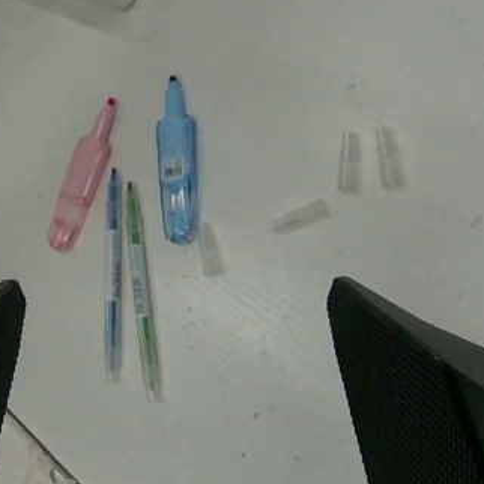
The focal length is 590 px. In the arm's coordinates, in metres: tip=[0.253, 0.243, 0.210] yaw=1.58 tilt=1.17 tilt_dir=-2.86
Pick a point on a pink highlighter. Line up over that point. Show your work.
Pink highlighter: at (80, 194)
Spot straight below the gripper: (380, 307)
Gap right in the image ≈ -0.199 m
Gap up in the image ≈ 0.083 m
Image right, in the arm's axes = (cos(yaw), sin(yaw)) = (cos(1.58), sin(1.58)) = (-0.009, 1.000)
Image up, in the arm's axes = (-sin(yaw), cos(yaw)) = (-1.000, -0.009)
Move = gap right · image right + gap up · image up = -0.199 · (-0.009, 1.000) + 0.083 · (-1.000, -0.009) = (-0.081, -0.200) m
New position = tip + move = (0.253, 0.243) + (-0.081, -0.200) = (0.172, 0.043) m
Length of the move = √((-0.081)² + (-0.200)²) = 0.216 m
Already lined up (within 0.02 m)? 0.216 ≥ 0.02, so no
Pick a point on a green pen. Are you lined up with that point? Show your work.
Green pen: at (142, 296)
Spot straight below the gripper: (380, 307)
Gap right in the image ≈ -0.149 m
Gap up in the image ≈ 0.009 m
Image right, in the arm's axes = (cos(yaw), sin(yaw)) = (cos(1.58), sin(1.58)) = (-0.009, 1.000)
Image up, in the arm's axes = (-sin(yaw), cos(yaw)) = (-1.000, -0.009)
Move = gap right · image right + gap up · image up = -0.149 · (-0.009, 1.000) + 0.009 · (-1.000, -0.009) = (-0.008, -0.149) m
New position = tip + move = (0.253, 0.243) + (-0.008, -0.149) = (0.245, 0.094) m
Length of the move = √((-0.008)² + (-0.149)²) = 0.149 m
Lined up (within 0.02 m)? 0.149 ≥ 0.02, so no
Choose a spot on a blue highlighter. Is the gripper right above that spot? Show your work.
Blue highlighter: at (176, 161)
Spot straight below the gripper: (380, 307)
Gap right in the image ≈ -0.117 m
Gap up in the image ≈ 0.094 m
Image right, in the arm's axes = (cos(yaw), sin(yaw)) = (cos(1.58), sin(1.58)) = (-0.009, 1.000)
Image up, in the arm's axes = (-sin(yaw), cos(yaw)) = (-1.000, -0.009)
Move = gap right · image right + gap up · image up = -0.117 · (-0.009, 1.000) + 0.094 · (-1.000, -0.009) = (-0.093, -0.118) m
New position = tip + move = (0.253, 0.243) + (-0.093, -0.118) = (0.160, 0.125) m
Length of the move = √((-0.093)² + (-0.118)²) = 0.150 m
Lined up (within 0.02 m)? 0.150 ≥ 0.02, so no
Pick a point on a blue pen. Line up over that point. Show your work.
Blue pen: at (111, 277)
Spot straight below the gripper: (380, 307)
Gap right in the image ≈ -0.174 m
Gap up in the image ≈ 0.024 m
Image right, in the arm's axes = (cos(yaw), sin(yaw)) = (cos(1.58), sin(1.58)) = (-0.009, 1.000)
Image up, in the arm's axes = (-sin(yaw), cos(yaw)) = (-1.000, -0.009)
Move = gap right · image right + gap up · image up = -0.174 · (-0.009, 1.000) + 0.024 · (-1.000, -0.009) = (-0.022, -0.174) m
New position = tip + move = (0.253, 0.243) + (-0.022, -0.174) = (0.231, 0.069) m
Length of the move = √((-0.022)² + (-0.174)²) = 0.175 m
Already lined up (within 0.02 m)? 0.175 ≥ 0.02, so no
